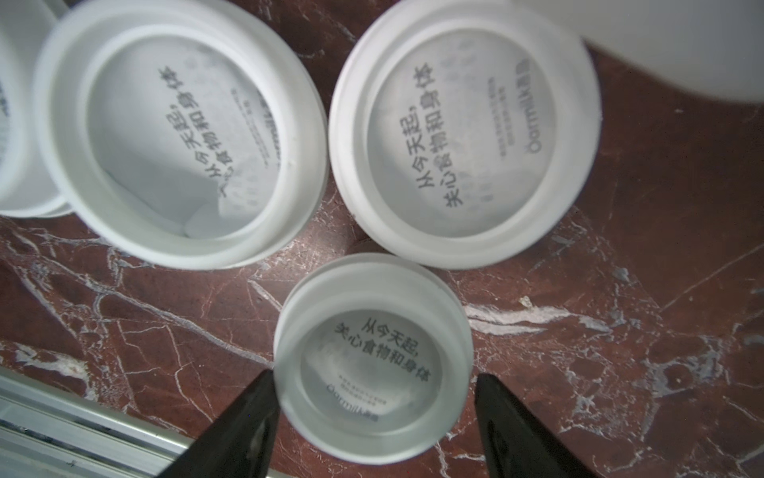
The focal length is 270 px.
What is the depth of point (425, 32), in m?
0.06
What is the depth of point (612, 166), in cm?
14.1
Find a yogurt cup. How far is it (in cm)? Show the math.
Position in the image: (372, 341)
Endpoints: (274, 358), (472, 358)
Size in the image = 472 - 274 = 198 px
Real size ≈ 6.8 cm
Distance from the camera = focal length × real size / size in the image = 270 × 6.8 / 198 = 9.3 cm
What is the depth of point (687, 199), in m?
0.14
